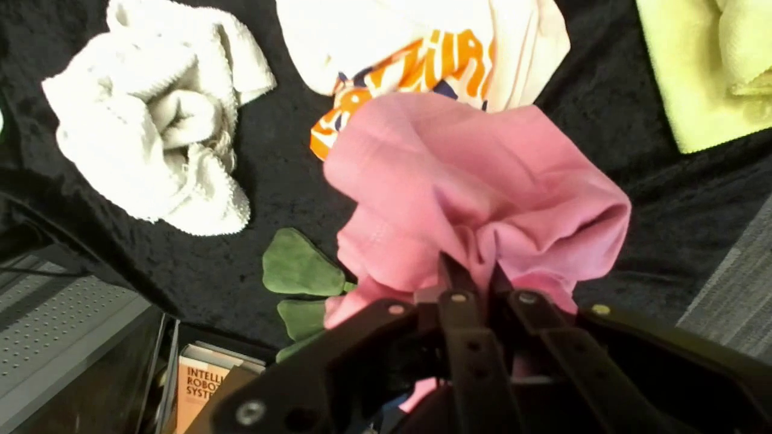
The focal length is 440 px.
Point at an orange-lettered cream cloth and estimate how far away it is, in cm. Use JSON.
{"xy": [525, 48], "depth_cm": 31.0}
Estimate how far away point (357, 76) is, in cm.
29.3
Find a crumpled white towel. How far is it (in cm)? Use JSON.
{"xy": [108, 138], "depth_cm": 31.1}
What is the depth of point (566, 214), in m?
0.154
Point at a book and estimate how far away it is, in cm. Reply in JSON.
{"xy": [195, 385], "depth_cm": 96.9}
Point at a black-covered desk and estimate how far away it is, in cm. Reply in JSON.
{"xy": [286, 181], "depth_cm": 40.5}
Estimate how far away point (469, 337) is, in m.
0.101
